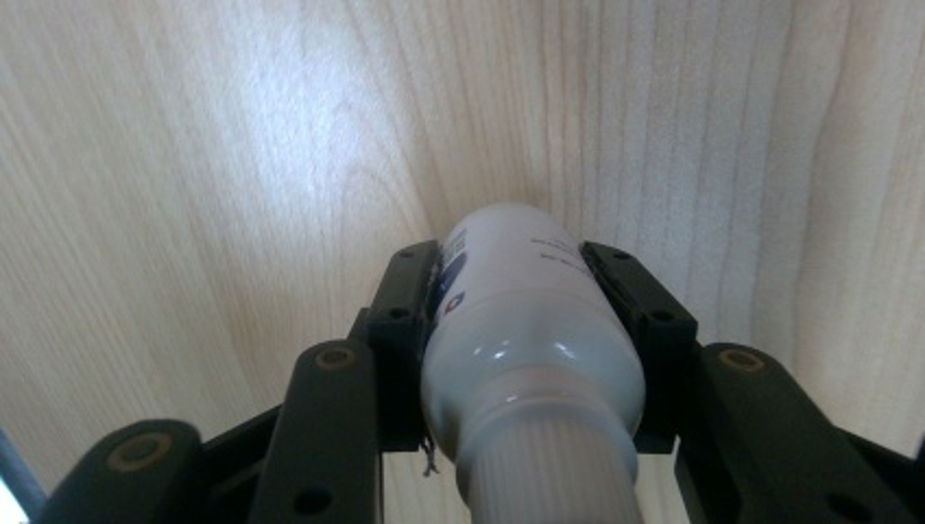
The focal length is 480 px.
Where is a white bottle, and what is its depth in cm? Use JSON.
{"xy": [535, 387], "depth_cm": 6.0}
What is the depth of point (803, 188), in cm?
11.9
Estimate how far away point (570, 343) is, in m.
0.07
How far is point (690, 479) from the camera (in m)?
0.07
